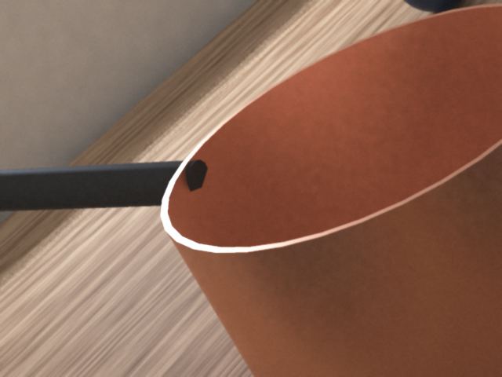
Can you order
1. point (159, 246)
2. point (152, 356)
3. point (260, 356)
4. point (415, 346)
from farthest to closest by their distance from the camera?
point (159, 246) → point (152, 356) → point (260, 356) → point (415, 346)

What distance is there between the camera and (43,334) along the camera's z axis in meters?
0.884

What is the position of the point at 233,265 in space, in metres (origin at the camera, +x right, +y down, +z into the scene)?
(-0.007, 0.032, 0.582)

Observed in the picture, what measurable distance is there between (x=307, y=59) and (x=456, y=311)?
55.7cm

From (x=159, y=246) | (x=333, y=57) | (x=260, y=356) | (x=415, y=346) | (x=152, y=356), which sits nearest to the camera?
(x=415, y=346)

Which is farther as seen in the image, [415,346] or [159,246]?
[159,246]

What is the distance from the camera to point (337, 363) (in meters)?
0.586

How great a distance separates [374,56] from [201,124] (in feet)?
1.218

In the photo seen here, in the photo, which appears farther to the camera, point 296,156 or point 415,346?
point 296,156

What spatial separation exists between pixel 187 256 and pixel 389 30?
0.179 metres

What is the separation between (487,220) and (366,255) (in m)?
0.049

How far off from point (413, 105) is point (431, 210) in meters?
0.195

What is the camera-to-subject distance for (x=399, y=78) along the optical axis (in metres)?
0.728

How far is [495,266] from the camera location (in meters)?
0.561

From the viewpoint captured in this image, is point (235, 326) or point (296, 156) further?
point (296, 156)

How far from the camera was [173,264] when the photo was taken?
0.885 m

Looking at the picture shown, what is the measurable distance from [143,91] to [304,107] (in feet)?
1.687

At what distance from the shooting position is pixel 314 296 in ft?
1.867

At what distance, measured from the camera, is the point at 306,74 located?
2.382 ft

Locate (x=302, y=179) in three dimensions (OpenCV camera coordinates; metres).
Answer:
(0.027, -0.005, 0.737)

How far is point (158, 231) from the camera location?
0.941 meters

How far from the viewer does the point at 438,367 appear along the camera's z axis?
57.5 cm

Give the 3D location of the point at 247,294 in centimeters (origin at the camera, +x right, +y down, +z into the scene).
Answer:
(-0.1, 4.4, 58.9)
